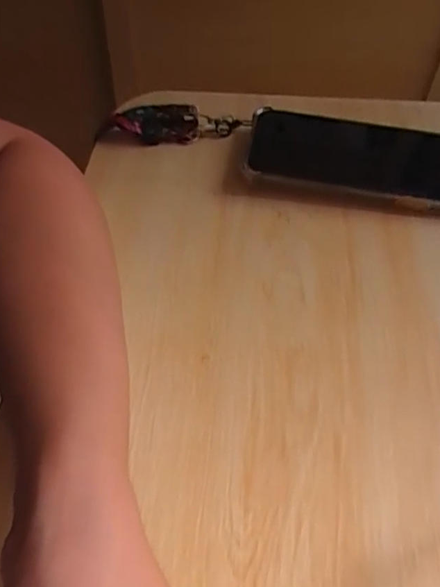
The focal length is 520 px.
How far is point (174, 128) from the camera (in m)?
0.40
